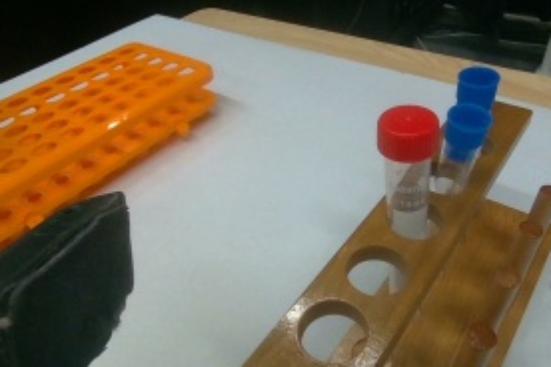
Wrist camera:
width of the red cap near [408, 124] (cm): 2.0
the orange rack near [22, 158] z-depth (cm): 30.0
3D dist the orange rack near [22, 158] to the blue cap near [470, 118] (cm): 29.0
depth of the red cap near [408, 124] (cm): 14.5
